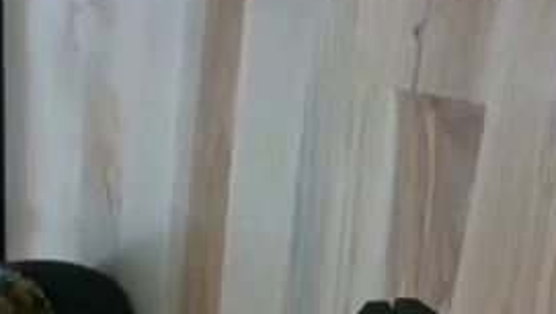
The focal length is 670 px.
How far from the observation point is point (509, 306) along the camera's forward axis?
25.0cm

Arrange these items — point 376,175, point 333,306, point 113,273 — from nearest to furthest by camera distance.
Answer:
point 376,175 < point 333,306 < point 113,273

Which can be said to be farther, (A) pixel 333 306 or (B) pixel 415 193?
(A) pixel 333 306

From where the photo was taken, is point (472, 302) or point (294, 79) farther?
point (294, 79)

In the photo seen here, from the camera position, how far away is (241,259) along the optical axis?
0.346 meters

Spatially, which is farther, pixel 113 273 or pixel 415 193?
pixel 113 273

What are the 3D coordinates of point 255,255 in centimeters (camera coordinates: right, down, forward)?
(-1.1, 5.1, 33.9)

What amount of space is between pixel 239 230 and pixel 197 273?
0.043 metres

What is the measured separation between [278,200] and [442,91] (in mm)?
102

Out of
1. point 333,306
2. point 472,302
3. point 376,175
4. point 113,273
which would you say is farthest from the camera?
point 113,273

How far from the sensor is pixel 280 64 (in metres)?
0.317

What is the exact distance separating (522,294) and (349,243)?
3.23 inches

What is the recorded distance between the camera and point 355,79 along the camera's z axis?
28.9 cm

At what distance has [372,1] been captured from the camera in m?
0.281

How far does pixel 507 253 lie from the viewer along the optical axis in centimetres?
24.9

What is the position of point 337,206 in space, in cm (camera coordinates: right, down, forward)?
(2.8, 2.3, 30.2)

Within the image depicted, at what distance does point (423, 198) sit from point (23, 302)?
8.63 inches

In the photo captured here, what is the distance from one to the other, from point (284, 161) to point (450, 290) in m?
0.101

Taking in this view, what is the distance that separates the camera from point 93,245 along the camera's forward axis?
43.5cm

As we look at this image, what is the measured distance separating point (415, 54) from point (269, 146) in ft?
0.295

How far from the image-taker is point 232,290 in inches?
13.91

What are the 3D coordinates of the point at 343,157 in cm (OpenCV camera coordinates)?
(3.0, 0.0, 29.7)

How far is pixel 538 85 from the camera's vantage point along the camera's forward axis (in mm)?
237
